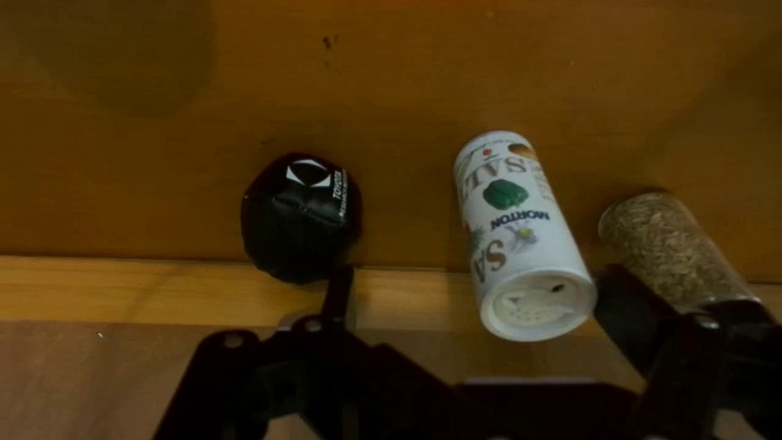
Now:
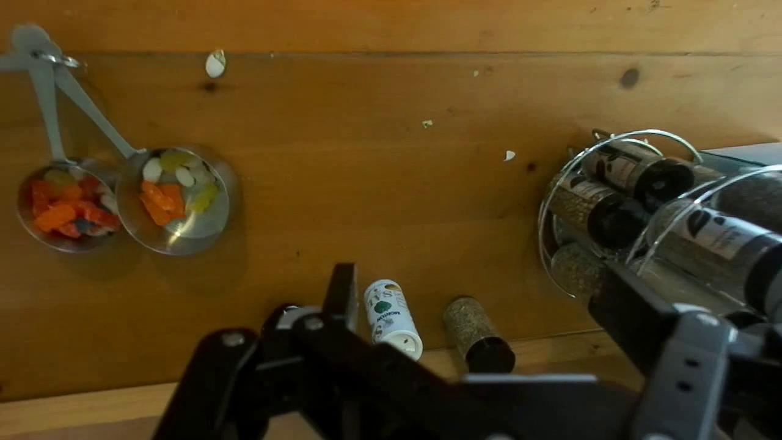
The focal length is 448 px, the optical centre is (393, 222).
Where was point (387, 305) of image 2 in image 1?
[517, 193]
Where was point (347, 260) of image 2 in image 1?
[434, 74]
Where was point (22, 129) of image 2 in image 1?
out of view
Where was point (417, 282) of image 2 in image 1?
[572, 148]
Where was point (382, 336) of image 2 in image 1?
[506, 271]
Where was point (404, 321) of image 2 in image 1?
[560, 239]
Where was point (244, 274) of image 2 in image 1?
[208, 74]
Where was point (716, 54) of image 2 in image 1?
out of view
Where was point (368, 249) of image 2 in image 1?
[487, 56]
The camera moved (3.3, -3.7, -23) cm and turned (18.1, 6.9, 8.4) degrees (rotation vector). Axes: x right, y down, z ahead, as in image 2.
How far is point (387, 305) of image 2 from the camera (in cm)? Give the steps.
Same point in image 1: (517, 193)
Lens distortion: small
Corrected for the turn = (517, 193) rotated by (-18.1, -6.9, -8.4) degrees = (467, 321)
Disparity in x = 467 - 387 = 80 px
Pixels from centre = 467 - 393 = 74 px
Depth = (focal length * move right - pixels from centre * move ahead) / disparity = (448 * 3.3 - 74 * (-23)) / 80 = (1478.4 - (-1702)) / 80 = 3180.4 / 80 = 39.8 cm
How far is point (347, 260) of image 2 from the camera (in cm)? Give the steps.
Same point in image 1: (434, 74)
Lens distortion: small
Corrected for the turn = (434, 74) rotated by (-18.1, -6.9, -8.4) degrees = (368, 220)
Disparity in y = 220 - 260 = -40 px
Pixels from centre = 220 - 222 = -2 px
Depth = (focal length * move down - pixels from centre * move ahead) / disparity = (448 * (-3.7) - (-2) * (-23)) / (-40) = (-1657.6 - 46) / (-40) = -1703.6 / (-40) = 42.6 cm
